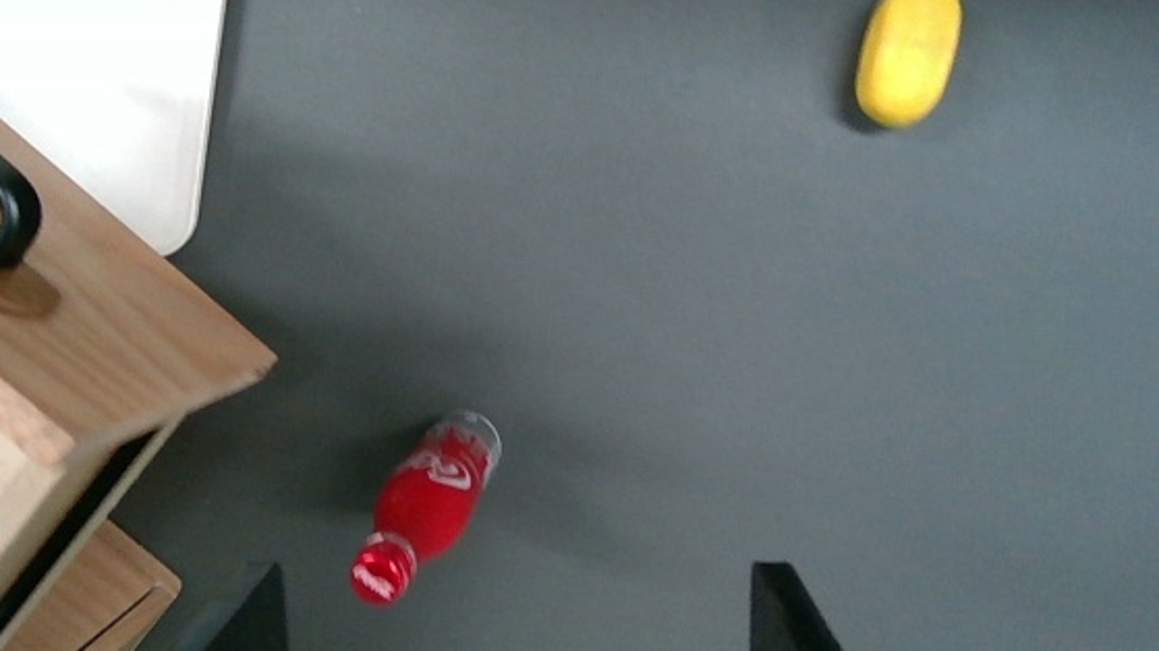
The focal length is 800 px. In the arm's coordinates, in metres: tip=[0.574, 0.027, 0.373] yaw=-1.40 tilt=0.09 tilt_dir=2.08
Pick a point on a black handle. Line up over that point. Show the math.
Black handle: at (17, 200)
Going straight down, the gripper lands at: (597, 292)
Error right in the image: about -0.191 m
Error up in the image: about 0.074 m
Image right, in the arm's axes = (cos(yaw), sin(yaw)) = (cos(-1.40), sin(-1.40)) = (0.170, -0.985)
Image up, in the arm's axes = (-sin(yaw), cos(yaw)) = (0.985, 0.170)
Move = error right * image right + error up * image up = -0.191 * (0.170, -0.985) + 0.074 * (0.985, 0.170) = (0.040, 0.201) m
Target = tip + move = (0.574, 0.027) + (0.040, 0.201) = (0.614, 0.228) m
Length of the move = sqrt(0.040^2 + 0.201^2) = 0.205 m
Lined up before moving (within 0.02 m)? 0.205 >= 0.02, so no
